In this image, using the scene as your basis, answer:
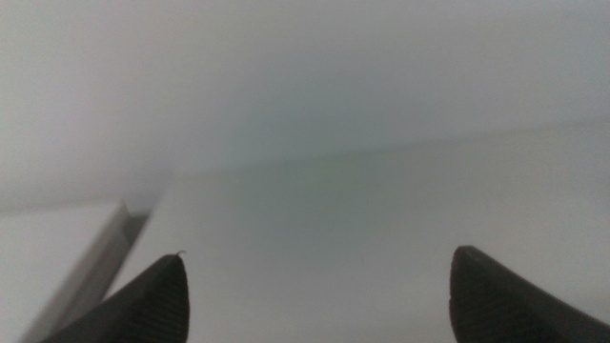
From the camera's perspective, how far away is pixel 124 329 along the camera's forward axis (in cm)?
8.2

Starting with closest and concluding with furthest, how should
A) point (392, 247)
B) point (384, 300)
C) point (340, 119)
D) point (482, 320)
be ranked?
point (482, 320)
point (384, 300)
point (392, 247)
point (340, 119)

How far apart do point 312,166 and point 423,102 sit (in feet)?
0.594

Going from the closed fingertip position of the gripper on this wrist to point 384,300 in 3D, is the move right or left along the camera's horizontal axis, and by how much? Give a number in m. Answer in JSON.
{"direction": "right", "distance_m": 0.060}

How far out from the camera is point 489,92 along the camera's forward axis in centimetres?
60.5

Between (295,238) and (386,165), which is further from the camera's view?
(386,165)

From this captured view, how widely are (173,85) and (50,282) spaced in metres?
0.284

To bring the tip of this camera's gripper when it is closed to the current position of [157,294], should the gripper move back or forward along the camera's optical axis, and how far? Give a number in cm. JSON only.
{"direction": "back", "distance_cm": 2.2}

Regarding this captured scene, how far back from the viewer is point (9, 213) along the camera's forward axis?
0.611 m

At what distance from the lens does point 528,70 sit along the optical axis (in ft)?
1.946

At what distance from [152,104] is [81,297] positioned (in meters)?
0.267

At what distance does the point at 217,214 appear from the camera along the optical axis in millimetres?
531

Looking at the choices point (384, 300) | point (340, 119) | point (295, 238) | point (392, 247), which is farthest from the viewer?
point (340, 119)

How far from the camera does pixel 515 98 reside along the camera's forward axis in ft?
2.004

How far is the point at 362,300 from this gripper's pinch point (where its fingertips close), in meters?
0.267

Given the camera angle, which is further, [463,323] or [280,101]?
[280,101]

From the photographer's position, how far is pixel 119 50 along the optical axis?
0.565 metres

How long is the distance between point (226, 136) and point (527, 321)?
22.47 inches

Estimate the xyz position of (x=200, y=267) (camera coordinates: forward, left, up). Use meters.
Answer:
(0.442, 0.111, -0.096)

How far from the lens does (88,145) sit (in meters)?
0.623

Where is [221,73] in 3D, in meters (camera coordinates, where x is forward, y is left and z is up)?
(0.581, 0.119, 0.135)

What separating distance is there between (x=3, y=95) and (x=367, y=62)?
495mm

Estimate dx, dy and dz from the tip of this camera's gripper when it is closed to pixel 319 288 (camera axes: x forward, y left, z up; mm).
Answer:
(272, -5, -75)

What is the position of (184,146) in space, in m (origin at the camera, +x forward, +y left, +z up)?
(0.628, 0.182, 0.040)

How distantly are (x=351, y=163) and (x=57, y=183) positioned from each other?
1.440 feet

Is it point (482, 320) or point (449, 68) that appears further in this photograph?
point (449, 68)

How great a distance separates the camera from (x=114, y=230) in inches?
22.15
